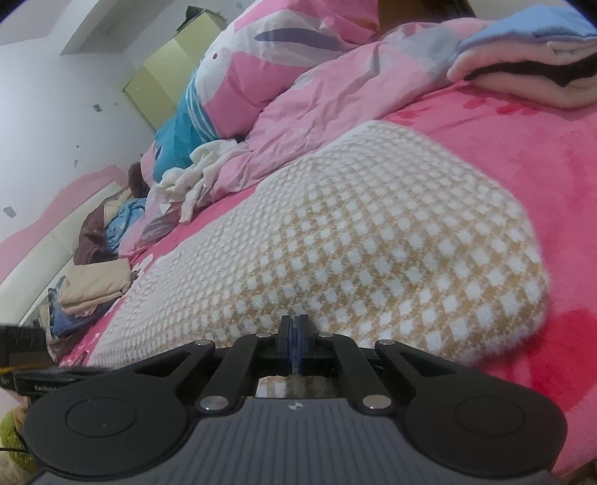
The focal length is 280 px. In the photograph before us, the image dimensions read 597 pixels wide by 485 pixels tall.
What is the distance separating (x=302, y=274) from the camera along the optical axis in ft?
0.548

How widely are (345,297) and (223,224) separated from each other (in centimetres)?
21.5

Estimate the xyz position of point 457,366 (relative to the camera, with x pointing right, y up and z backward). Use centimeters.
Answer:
(4.5, -3.1, -6.5)

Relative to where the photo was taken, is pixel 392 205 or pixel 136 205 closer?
pixel 392 205

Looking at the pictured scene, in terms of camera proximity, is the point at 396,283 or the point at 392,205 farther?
the point at 392,205

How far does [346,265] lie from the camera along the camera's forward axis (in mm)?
155

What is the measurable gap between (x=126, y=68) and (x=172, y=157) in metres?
2.126

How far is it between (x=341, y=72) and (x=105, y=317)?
0.877 meters

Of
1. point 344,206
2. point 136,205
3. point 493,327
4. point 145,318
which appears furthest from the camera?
point 136,205

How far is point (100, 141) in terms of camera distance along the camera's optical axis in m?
1.493

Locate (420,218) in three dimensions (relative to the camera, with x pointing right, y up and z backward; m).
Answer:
(0.068, 0.022, -0.143)

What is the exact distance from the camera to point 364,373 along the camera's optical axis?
0.071 m

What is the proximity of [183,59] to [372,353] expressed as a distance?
2.455 meters

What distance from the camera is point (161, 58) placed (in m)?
1.631

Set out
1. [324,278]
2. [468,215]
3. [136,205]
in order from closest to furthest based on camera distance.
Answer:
[468,215] → [324,278] → [136,205]

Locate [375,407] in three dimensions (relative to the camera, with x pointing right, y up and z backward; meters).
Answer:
(0.017, -0.033, -0.053)

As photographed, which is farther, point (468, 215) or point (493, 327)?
point (468, 215)

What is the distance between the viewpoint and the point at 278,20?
52.9 cm

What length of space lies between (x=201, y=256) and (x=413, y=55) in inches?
22.40

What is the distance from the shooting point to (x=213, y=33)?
1585 millimetres

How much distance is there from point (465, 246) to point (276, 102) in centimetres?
72.2

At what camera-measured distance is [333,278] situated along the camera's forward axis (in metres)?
0.156

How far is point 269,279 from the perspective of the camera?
17.9cm
